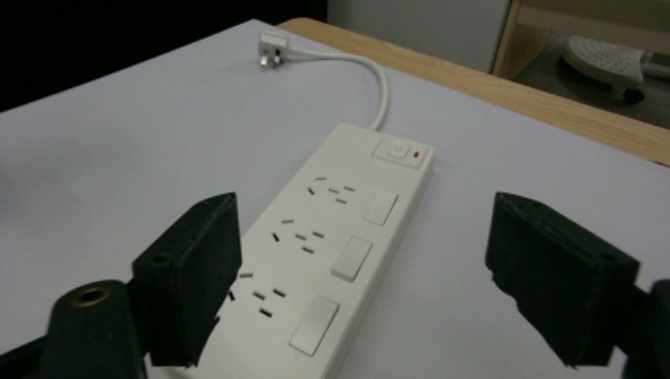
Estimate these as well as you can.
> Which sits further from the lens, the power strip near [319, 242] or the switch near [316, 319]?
The power strip is deeper.
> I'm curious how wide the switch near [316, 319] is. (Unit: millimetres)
Best guess: 14 mm.
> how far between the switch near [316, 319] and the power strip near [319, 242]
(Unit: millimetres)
Somewhere around 48 mm.
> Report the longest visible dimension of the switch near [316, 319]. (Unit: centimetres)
2.7 cm.
